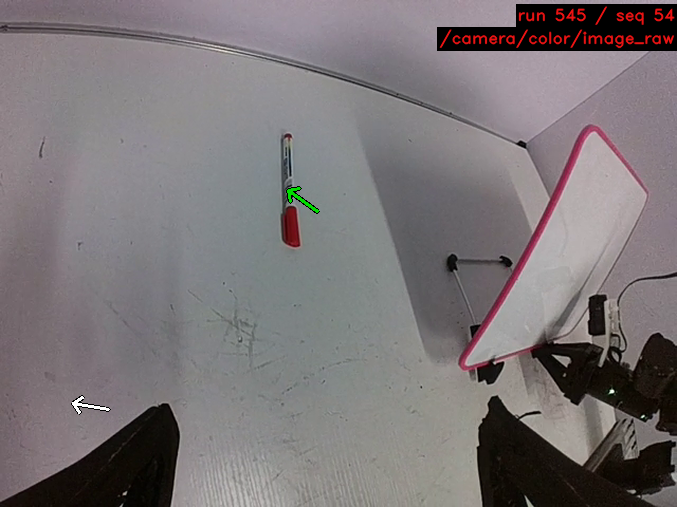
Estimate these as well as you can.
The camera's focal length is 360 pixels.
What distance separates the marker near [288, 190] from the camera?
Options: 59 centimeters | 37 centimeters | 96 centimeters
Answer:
37 centimeters
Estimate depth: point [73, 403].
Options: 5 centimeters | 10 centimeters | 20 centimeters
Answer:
20 centimeters
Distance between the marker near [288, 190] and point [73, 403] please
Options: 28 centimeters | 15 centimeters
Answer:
28 centimeters
